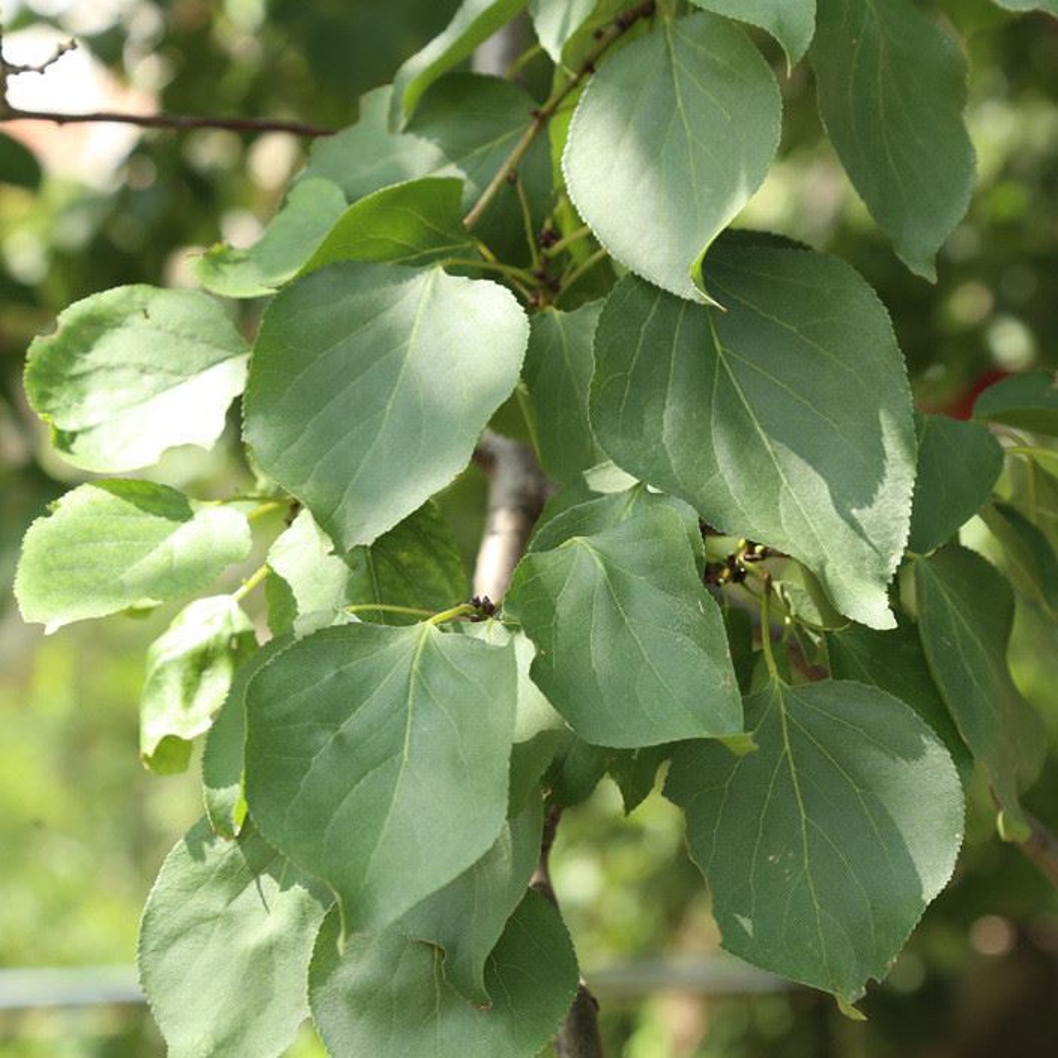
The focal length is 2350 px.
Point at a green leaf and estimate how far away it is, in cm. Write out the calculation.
Position in the image: (768, 414)
Edge pixels: (633, 278), (900, 552)
Apparent size = √((900 − 633)² + (552 − 278)²) = 383 px
True size ≈ 8.0 cm
Distance = focal length × true size ÷ apparent size = 2350 × 8.0 ÷ 383 = 49.1 cm
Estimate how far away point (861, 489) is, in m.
0.48
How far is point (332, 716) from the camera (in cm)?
45.7
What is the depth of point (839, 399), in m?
0.49
